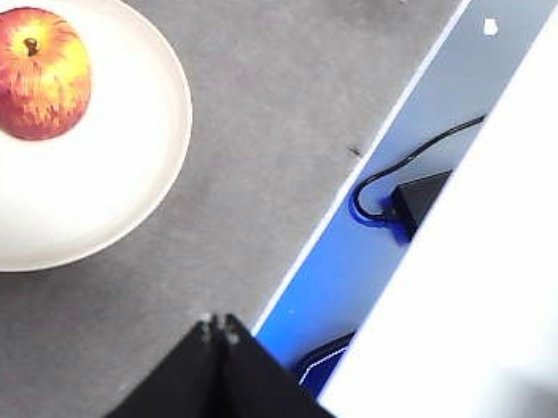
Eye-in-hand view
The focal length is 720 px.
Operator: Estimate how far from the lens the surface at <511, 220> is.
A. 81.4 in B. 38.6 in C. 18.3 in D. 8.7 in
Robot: C
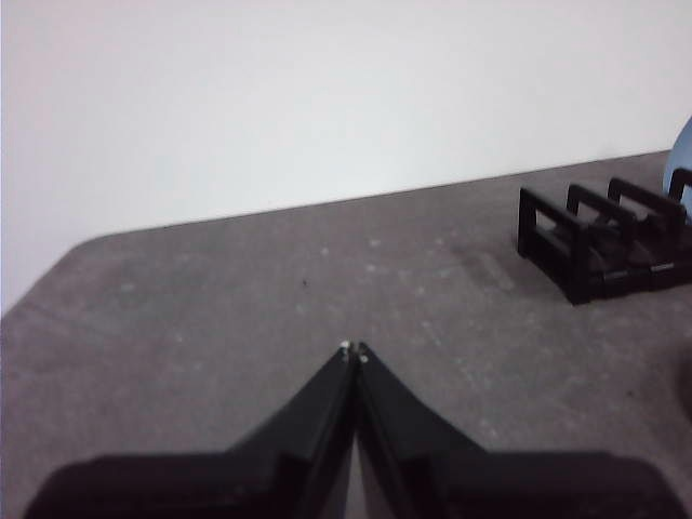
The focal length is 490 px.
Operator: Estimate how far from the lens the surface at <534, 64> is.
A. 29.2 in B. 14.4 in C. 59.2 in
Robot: A
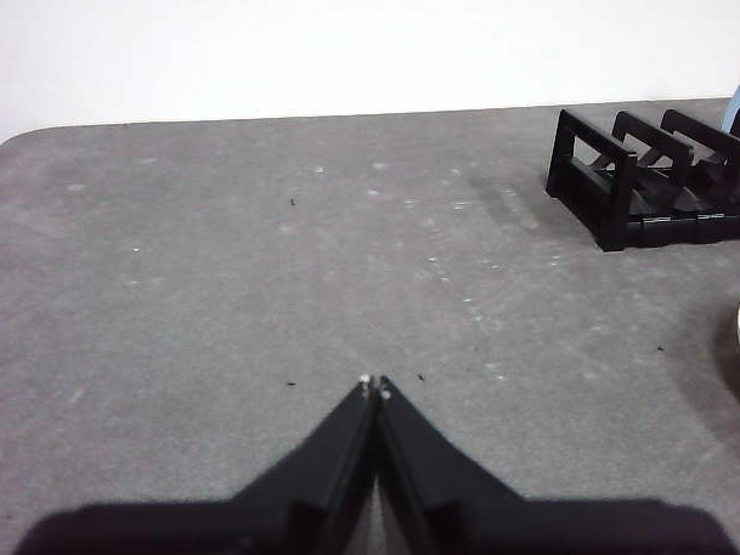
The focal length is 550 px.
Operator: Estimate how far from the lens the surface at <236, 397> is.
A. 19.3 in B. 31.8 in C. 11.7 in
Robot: C
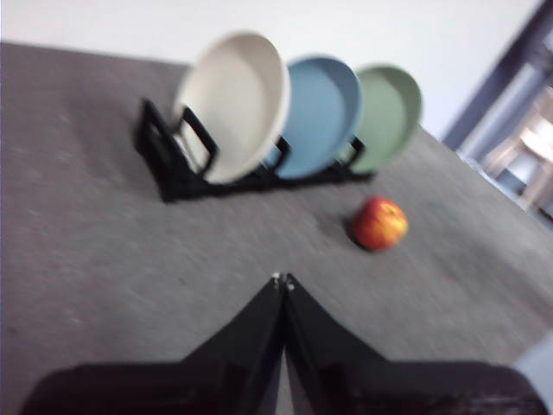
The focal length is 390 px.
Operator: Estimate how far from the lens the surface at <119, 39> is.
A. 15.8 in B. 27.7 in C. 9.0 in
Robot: B
